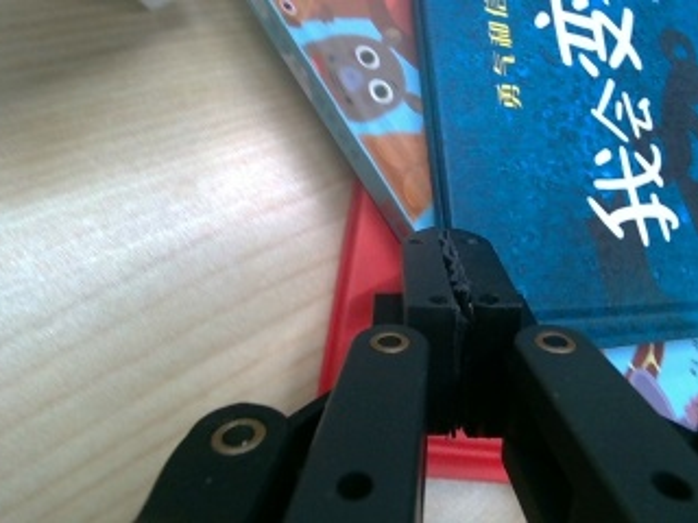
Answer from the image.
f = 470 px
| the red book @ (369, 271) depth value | 12 cm |
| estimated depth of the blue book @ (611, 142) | 12 cm |
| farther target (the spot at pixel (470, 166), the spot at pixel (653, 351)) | the spot at pixel (653, 351) |
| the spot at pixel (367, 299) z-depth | 12 cm |
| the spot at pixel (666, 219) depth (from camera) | 13 cm |
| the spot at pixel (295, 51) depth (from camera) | 12 cm |
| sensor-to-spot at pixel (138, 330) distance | 11 cm |
